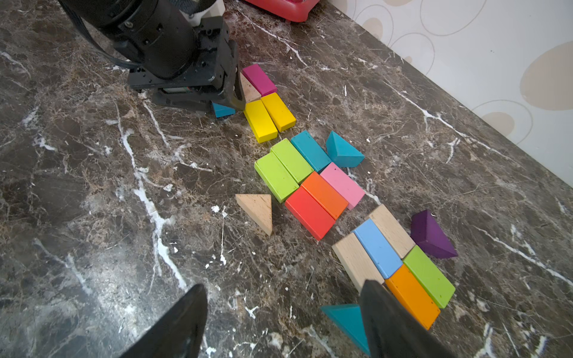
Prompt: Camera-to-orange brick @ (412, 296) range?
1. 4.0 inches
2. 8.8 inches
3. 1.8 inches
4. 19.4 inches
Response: 2

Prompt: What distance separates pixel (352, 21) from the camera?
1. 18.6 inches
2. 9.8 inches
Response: 1

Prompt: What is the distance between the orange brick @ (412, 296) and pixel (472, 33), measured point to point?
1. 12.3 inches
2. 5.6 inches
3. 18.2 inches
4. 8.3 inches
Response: 3

